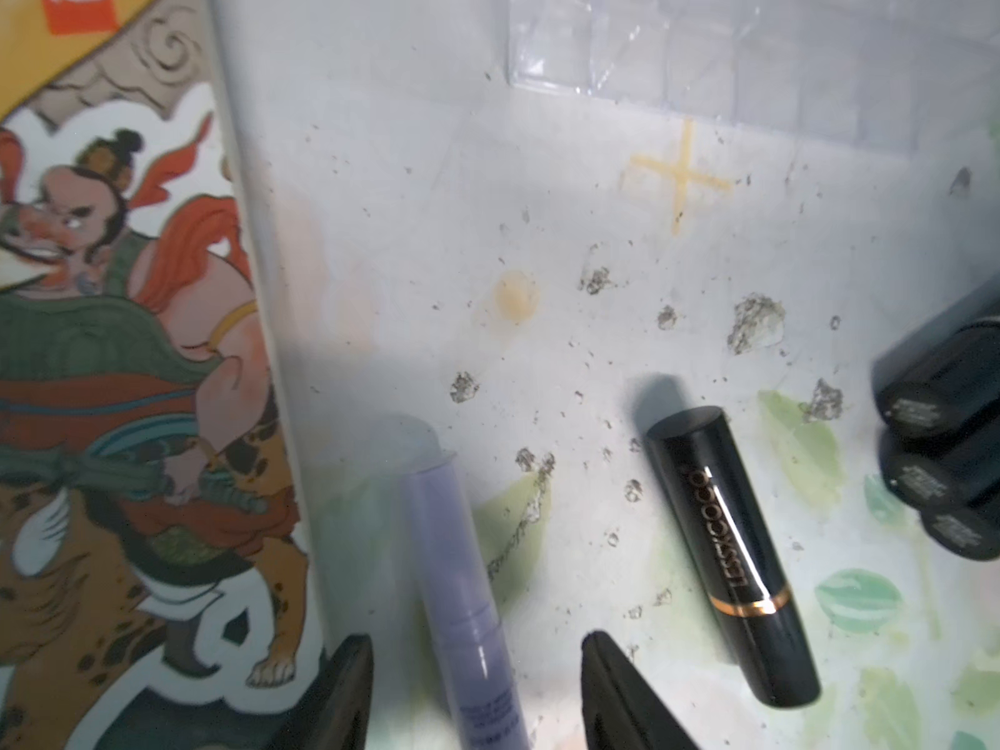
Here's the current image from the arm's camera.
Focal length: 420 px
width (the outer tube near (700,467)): 2 centimeters
